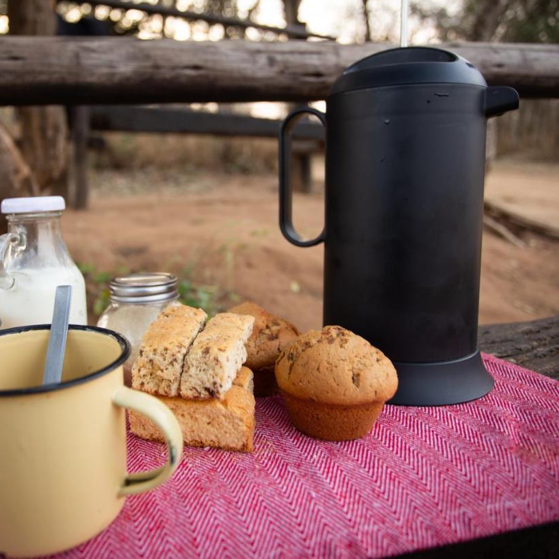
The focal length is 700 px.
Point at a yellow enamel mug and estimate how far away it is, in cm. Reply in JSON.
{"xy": [43, 438], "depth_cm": 30.9}
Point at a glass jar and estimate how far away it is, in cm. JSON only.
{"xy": [33, 265], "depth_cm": 46.3}
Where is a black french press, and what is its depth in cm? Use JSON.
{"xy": [405, 215], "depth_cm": 45.3}
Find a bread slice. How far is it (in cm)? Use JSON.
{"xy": [209, 418], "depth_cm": 41.0}
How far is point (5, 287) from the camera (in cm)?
45.5
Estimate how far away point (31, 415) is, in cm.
30.6
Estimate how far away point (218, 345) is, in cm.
40.1
